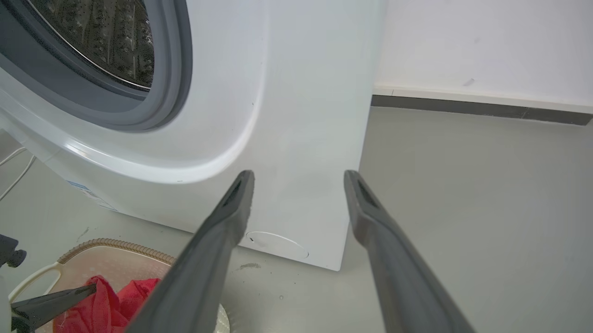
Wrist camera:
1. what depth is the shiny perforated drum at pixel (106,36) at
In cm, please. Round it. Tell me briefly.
Approximately 47 cm.
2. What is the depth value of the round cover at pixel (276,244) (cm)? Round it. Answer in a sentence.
The round cover at pixel (276,244) sits about 40 cm away.
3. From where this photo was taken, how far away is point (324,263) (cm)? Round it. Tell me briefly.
Looks like 41 cm.
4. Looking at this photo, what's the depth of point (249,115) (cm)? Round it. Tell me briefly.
Somewhere near 20 cm.
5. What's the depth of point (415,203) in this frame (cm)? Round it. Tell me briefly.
Looks like 53 cm.
